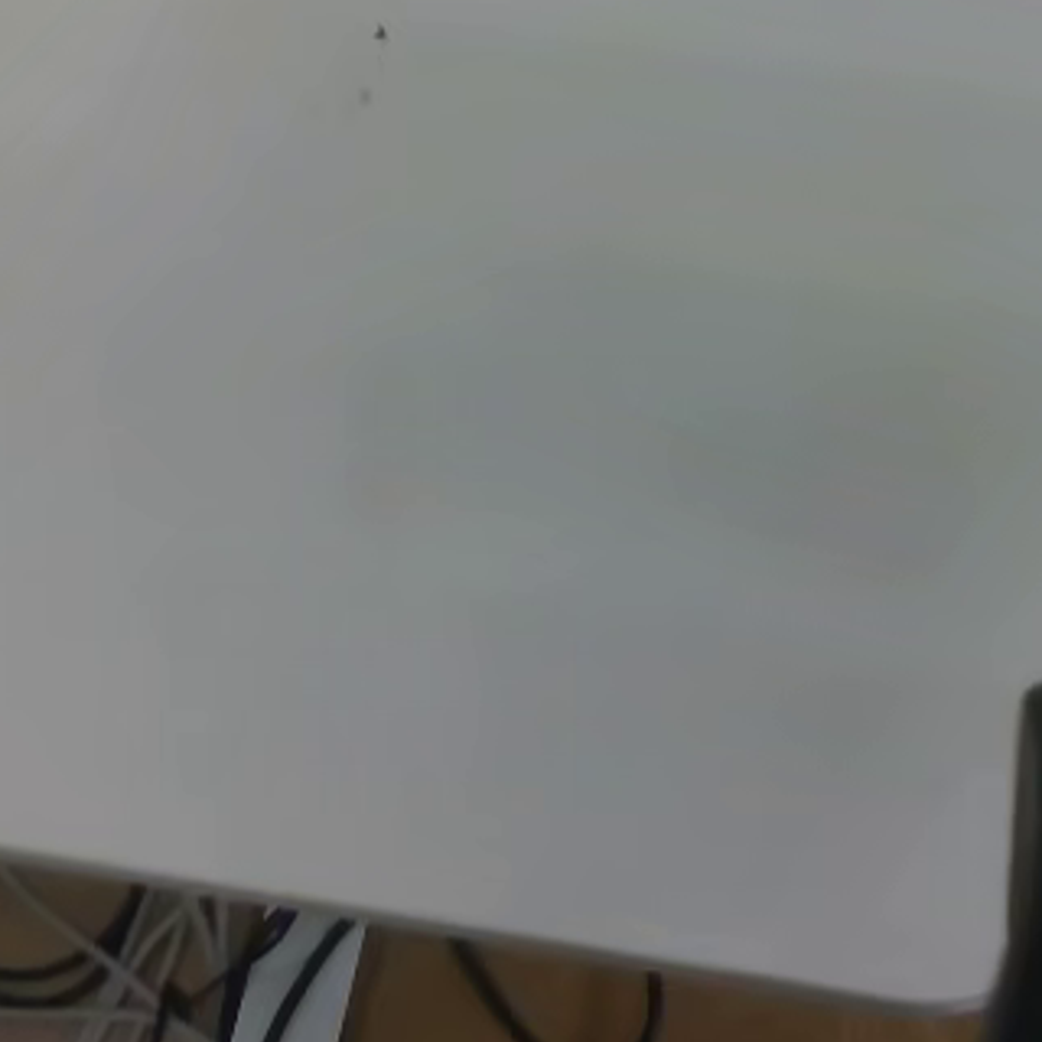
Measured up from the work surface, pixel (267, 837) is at 0 mm.
